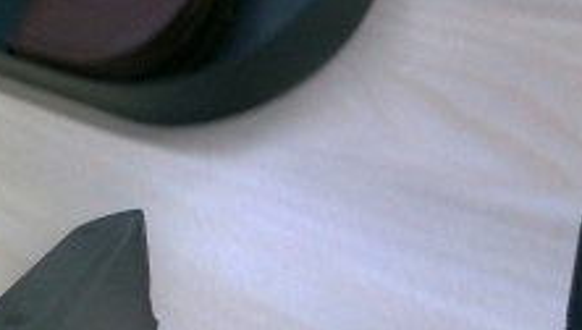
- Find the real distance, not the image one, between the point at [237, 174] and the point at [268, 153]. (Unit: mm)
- About 14 mm.
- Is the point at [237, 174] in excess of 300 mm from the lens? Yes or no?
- No.
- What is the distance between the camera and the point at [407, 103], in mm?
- About 200 mm.
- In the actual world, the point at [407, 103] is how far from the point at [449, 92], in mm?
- About 15 mm.
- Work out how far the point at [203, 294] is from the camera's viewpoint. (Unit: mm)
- About 190 mm.
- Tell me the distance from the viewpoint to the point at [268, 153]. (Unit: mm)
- About 208 mm.
